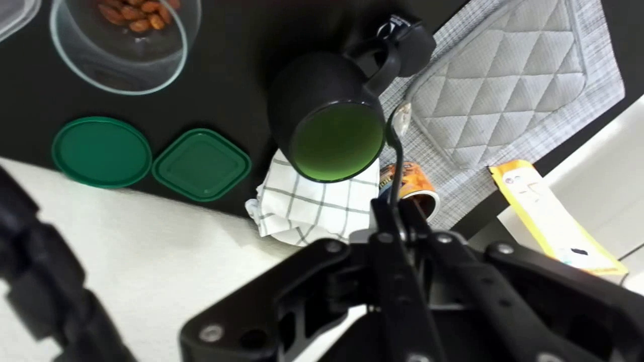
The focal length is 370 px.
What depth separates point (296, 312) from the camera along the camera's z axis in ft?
0.330

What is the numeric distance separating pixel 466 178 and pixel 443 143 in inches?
4.32

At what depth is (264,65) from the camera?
362 millimetres

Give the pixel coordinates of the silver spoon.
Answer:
(396, 144)

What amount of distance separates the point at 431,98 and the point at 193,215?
12.51 inches

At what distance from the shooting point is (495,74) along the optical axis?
0.433 m

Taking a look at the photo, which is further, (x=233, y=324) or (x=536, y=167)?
(x=536, y=167)

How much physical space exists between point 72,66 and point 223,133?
187 mm

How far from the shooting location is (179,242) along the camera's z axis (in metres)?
0.411

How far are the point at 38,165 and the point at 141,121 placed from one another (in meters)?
0.113

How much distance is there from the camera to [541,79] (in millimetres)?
458

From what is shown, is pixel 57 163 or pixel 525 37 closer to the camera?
pixel 57 163

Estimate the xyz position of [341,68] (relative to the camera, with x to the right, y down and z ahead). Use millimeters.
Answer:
(15, -103, 332)

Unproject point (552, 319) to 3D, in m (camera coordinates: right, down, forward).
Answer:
(0.065, 0.039, 0.106)

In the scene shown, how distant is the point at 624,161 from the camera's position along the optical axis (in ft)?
2.076

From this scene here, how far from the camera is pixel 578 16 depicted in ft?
1.364

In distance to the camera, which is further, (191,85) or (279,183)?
(279,183)

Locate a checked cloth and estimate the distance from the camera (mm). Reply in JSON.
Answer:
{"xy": [322, 206], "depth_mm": 439}

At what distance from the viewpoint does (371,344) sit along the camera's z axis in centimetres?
8.3
